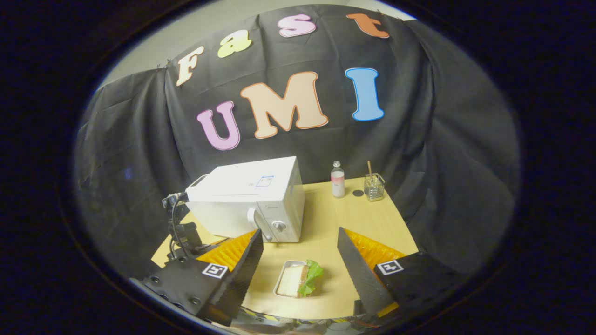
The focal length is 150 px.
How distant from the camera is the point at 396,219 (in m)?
0.464

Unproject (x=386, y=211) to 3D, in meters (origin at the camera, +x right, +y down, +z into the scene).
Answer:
(0.361, 0.185, 0.523)

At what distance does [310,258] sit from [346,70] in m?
0.847

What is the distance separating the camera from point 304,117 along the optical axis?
642 mm

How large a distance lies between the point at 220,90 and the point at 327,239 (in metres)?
0.928

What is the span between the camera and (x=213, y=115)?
0.677 m

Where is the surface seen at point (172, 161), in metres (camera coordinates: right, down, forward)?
(-0.910, -0.083, 0.797)

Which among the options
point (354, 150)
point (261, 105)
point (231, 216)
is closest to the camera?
point (231, 216)

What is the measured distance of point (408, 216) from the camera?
816mm

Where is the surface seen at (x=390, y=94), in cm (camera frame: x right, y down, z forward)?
(42.6, -40.6, 51.0)

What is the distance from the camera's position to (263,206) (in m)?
0.393

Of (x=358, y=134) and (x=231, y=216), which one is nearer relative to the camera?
(x=231, y=216)

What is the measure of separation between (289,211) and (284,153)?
0.417 meters

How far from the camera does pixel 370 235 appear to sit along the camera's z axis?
443 millimetres

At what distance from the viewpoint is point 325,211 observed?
0.618 meters

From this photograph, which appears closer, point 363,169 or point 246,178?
point 246,178

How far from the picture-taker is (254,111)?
0.646 m

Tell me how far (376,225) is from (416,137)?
0.560m

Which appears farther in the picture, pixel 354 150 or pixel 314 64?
pixel 354 150

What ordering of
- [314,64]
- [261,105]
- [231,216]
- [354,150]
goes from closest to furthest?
[231,216] → [314,64] → [261,105] → [354,150]

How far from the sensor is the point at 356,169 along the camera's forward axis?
75.6 centimetres

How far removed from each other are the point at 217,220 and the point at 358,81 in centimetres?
86.6

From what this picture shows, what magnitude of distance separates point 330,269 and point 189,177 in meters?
1.142
